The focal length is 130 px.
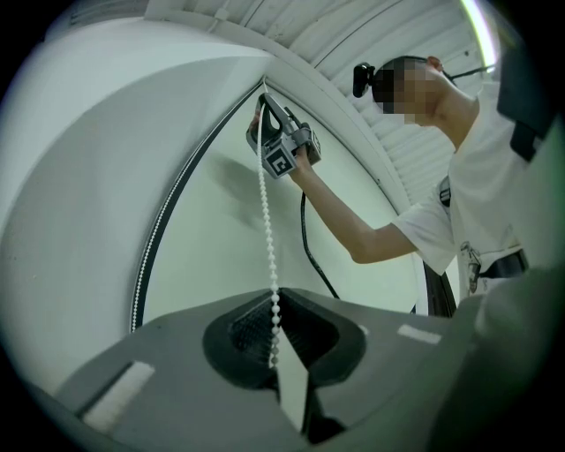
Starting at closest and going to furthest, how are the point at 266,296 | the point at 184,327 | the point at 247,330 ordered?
1. the point at 184,327
2. the point at 247,330
3. the point at 266,296

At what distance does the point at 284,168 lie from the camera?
24.6 cm

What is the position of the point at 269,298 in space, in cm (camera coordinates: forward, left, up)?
(8.8, 0.7, -5.3)

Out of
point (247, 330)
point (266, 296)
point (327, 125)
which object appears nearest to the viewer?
point (247, 330)

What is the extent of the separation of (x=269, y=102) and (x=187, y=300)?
15.29 inches

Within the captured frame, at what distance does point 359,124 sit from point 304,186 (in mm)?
1286

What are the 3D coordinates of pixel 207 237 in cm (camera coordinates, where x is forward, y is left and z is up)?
(21.5, 12.5, -2.0)

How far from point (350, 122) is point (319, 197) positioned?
1182 millimetres

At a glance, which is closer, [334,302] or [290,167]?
[334,302]

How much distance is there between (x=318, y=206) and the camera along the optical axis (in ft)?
0.967

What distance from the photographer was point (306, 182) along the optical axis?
28.2 cm

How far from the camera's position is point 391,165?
1.351 metres

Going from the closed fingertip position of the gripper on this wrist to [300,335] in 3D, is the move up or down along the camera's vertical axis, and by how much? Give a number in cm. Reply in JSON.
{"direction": "down", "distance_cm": 2.5}

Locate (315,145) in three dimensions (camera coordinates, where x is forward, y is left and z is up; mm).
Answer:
(271, -82, 184)

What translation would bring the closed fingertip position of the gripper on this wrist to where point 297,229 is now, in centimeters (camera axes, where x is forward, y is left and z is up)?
(22.5, -3.8, 4.3)

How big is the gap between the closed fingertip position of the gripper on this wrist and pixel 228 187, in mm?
240

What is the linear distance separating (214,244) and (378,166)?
69.90 inches

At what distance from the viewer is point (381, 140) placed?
1157mm

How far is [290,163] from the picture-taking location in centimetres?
23.4

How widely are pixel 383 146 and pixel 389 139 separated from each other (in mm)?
105

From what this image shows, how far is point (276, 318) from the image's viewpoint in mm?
92

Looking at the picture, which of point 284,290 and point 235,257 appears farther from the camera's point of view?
point 235,257

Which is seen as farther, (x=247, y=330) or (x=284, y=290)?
(x=284, y=290)

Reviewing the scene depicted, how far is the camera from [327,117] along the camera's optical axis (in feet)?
2.835

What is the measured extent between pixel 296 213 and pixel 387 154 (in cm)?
183.4

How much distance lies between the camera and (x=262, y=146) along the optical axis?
245 millimetres

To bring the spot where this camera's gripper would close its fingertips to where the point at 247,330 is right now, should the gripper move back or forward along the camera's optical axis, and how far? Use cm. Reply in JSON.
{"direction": "back", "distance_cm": 4.5}
